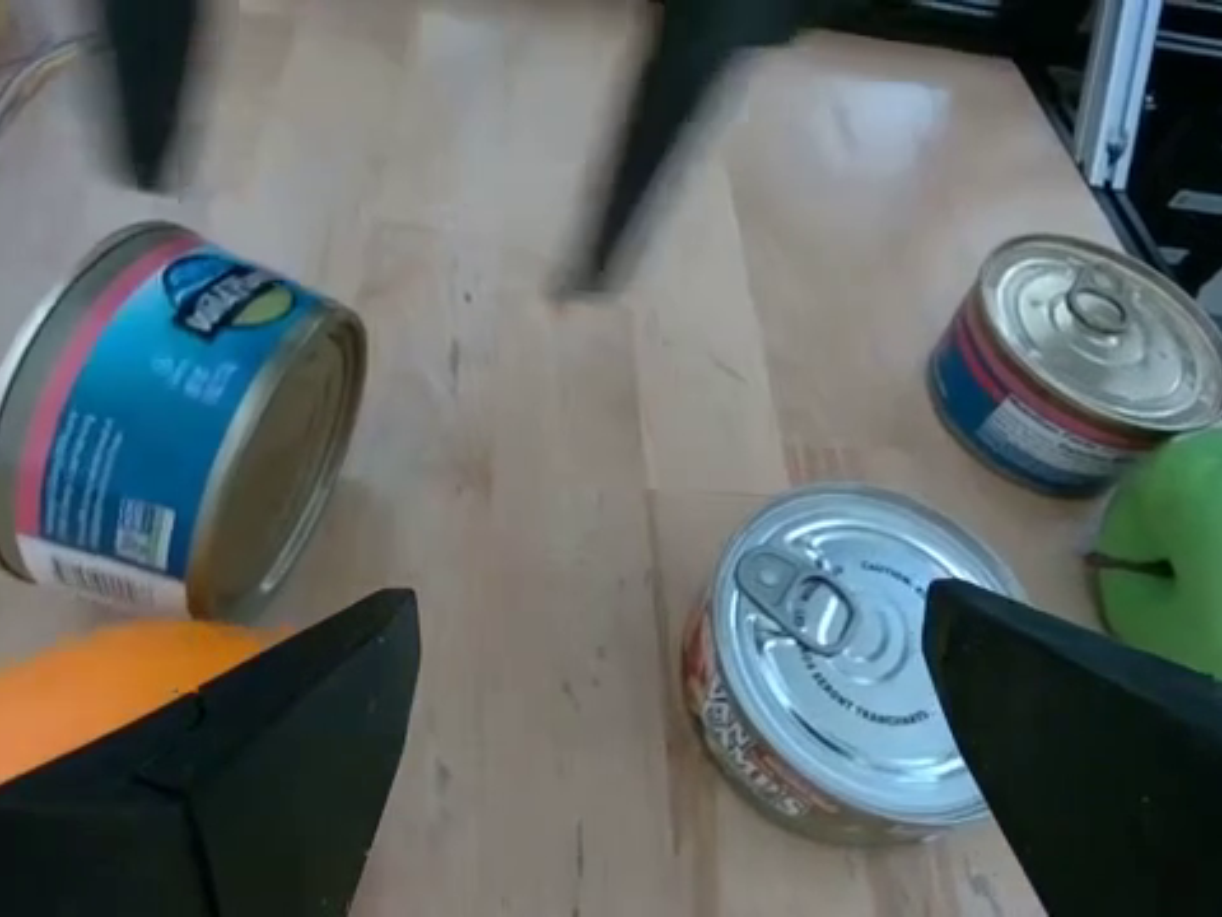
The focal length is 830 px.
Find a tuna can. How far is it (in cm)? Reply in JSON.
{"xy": [808, 696], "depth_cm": 18.5}
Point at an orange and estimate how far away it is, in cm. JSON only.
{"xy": [62, 699], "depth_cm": 12.7}
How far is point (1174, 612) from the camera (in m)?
0.215
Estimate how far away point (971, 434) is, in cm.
27.3
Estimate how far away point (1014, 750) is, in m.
0.087
